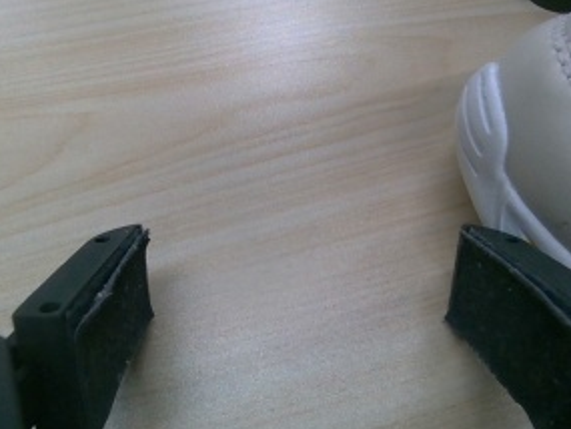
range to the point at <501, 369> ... 7.8 centimetres
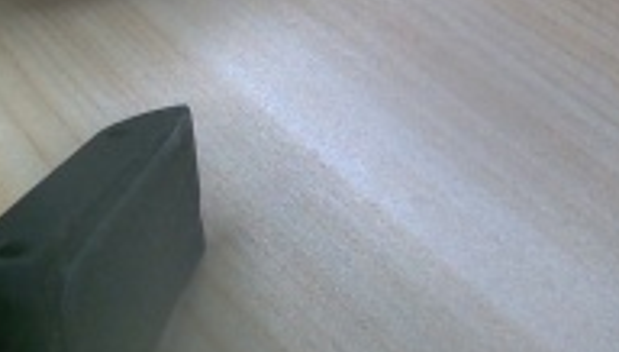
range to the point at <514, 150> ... 10.5 centimetres
